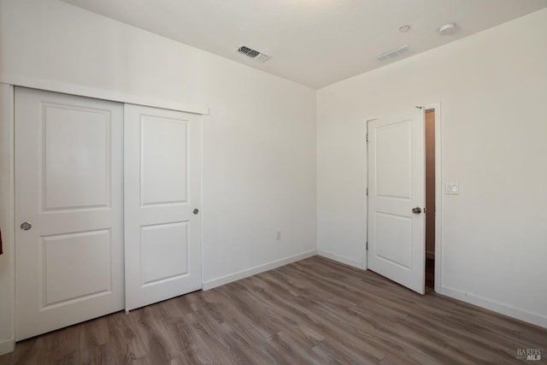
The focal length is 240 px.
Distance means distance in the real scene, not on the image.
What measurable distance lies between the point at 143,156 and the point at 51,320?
165cm

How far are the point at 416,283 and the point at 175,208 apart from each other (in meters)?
2.92

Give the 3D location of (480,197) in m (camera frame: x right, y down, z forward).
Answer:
(2.18, 0.16, 2.55)

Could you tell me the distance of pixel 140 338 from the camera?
2.08 m

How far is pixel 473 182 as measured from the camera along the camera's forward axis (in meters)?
2.59

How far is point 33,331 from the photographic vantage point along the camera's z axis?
206 centimetres

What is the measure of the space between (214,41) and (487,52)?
114 inches

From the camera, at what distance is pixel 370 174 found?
3.50 metres

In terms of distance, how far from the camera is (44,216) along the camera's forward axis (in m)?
2.11

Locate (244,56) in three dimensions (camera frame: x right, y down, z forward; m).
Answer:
(-0.37, -1.59, 3.07)

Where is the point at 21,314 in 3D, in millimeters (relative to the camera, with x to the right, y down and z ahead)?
(-2082, 1096, 2010)

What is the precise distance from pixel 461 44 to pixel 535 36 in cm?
56

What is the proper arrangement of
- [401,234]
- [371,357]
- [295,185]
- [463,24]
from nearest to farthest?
[371,357] < [463,24] < [401,234] < [295,185]

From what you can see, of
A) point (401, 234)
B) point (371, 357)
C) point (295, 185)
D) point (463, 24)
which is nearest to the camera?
point (371, 357)

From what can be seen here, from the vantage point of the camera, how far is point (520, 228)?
2.33 m

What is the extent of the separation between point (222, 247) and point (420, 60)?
3380 mm

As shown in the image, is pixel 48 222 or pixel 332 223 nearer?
pixel 48 222

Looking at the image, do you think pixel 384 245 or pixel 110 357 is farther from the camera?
pixel 384 245

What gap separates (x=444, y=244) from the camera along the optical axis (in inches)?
110

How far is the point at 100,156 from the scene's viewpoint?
2348 mm

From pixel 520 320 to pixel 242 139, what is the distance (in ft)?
11.4

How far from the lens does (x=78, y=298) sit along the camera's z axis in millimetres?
2254

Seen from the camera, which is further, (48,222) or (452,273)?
(452,273)
